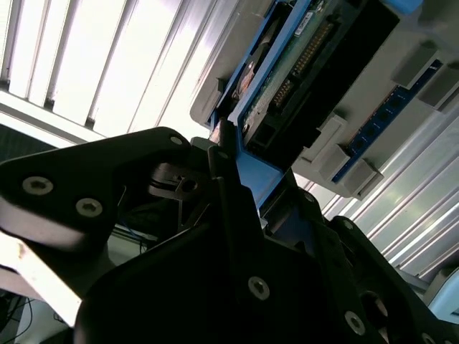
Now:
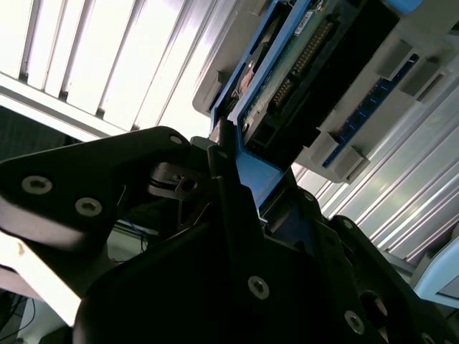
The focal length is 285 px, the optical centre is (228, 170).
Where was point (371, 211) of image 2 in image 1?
[382, 226]
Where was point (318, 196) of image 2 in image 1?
[325, 211]
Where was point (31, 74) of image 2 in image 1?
[13, 81]
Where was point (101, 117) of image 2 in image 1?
[91, 128]
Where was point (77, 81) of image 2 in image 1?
[64, 89]
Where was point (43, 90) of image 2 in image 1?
[27, 99]
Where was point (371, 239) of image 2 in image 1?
[381, 254]
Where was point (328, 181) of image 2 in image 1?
[337, 195]
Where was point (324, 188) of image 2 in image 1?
[333, 202]
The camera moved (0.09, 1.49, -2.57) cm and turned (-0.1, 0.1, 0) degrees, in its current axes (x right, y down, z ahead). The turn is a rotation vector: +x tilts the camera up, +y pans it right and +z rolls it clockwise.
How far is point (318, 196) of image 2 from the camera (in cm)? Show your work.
Same point in image 1: (325, 211)
Lens distortion: small
With the camera's turn undone = (325, 211) rotated by (0.1, -0.1, 0) degrees = (324, 210)
Disparity in y = 210 - 196 = 14 px
Pixels from centre = 210 - 170 = 40 px
Depth = (focal length · move down - pixels from centre · move ahead) / disparity = (285 · 1.49 - 40 · (-2.57)) / 14 = (424.65 - (-102.8)) / 14 = 527.45 / 14 = 37.7 cm
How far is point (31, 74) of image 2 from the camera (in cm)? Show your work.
Same point in image 1: (13, 81)
Lens distortion: small
With the camera's turn undone = (13, 81) rotated by (0.1, -0.1, 0) degrees = (12, 80)
Disparity in x = 12 - 31 = -19 px
Pixels from centre = 12 - 228 = -216 px
Depth = (focal length · move right - pixels from centre · move ahead) / disparity = (285 · 0.09 - (-216) · (-2.57)) / (-19) = (25.65 - 555.12) / (-19) = -529.47 / (-19) = 27.9 cm
